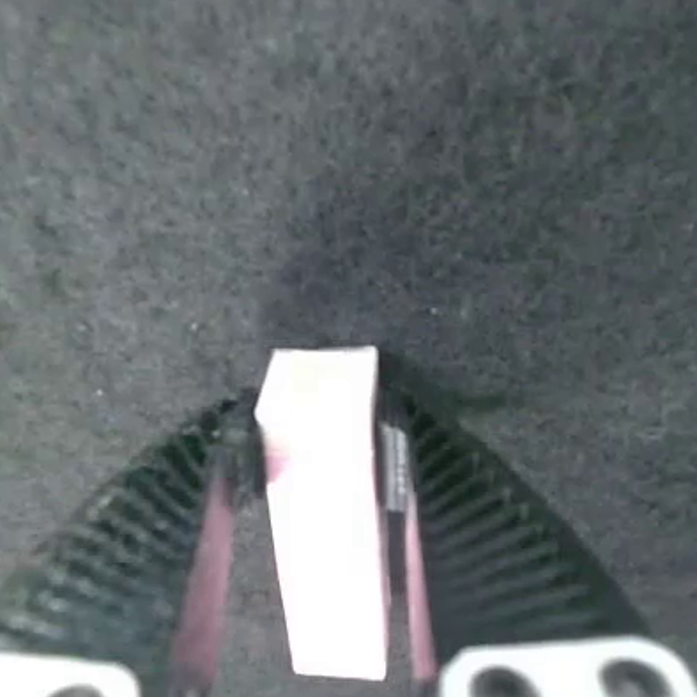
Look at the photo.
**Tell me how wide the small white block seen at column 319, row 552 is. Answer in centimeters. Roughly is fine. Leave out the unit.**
2

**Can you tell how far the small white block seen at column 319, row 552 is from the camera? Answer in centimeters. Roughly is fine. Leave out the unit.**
13

